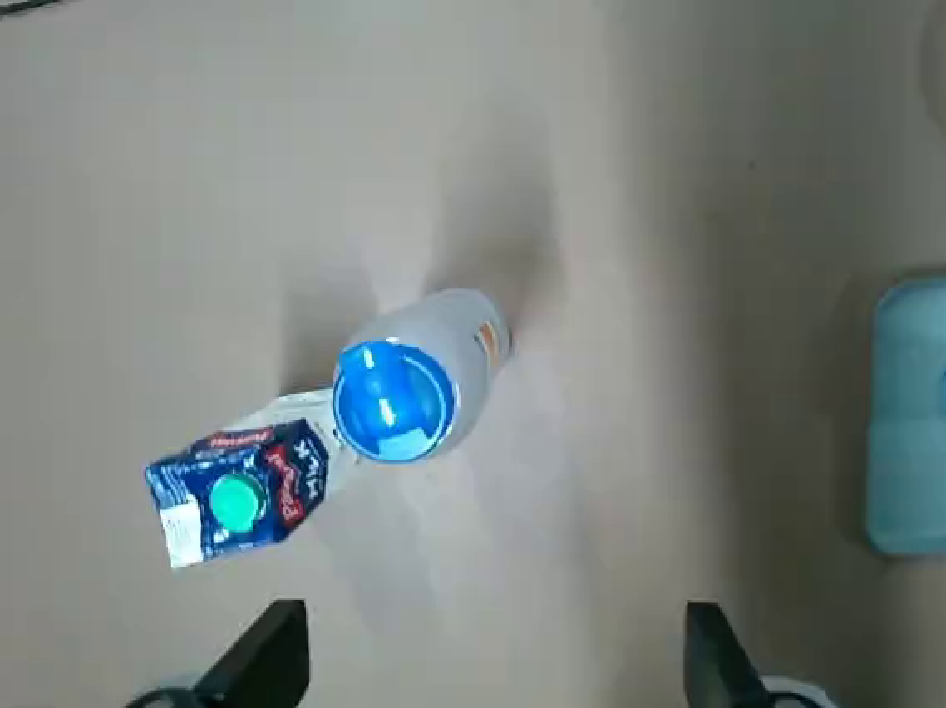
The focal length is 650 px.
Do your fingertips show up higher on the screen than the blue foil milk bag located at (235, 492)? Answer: No.
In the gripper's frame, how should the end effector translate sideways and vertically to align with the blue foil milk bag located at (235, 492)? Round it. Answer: 19 centimeters left, 4 centimeters down.
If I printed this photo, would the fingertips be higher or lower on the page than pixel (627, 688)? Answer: Higher.
